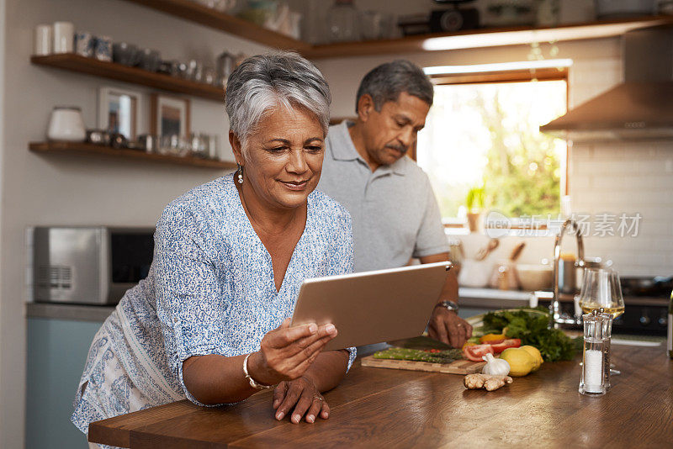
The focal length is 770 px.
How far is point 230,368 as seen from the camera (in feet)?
4.70

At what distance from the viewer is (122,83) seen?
3.92 metres

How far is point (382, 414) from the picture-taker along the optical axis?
1514 millimetres

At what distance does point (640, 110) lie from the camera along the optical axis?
4250 millimetres

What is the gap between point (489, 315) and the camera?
2.43m

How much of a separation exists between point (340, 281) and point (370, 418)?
31 cm

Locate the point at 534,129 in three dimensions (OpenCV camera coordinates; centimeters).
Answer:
(133, -63, 517)

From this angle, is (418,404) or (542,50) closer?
(418,404)

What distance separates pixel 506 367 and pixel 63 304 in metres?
2.24

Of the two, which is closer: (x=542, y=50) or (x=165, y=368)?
(x=165, y=368)

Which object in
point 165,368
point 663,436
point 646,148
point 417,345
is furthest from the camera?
point 646,148

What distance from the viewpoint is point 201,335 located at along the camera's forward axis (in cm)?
151

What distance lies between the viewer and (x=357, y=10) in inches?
200

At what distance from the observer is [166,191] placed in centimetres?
429

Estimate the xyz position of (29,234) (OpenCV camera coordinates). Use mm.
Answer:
(-1350, 43, 3393)

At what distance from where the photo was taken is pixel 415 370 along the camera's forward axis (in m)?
2.00

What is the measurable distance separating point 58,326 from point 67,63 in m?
1.17

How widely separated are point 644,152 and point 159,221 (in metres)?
3.92

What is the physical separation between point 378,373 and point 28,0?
8.12ft

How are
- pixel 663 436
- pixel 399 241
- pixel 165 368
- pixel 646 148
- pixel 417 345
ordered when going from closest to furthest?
pixel 663 436, pixel 165 368, pixel 417 345, pixel 399 241, pixel 646 148

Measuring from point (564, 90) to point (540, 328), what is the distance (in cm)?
319

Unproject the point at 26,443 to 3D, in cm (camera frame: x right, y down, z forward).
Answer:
(-138, 98, 344)

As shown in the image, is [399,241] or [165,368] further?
[399,241]
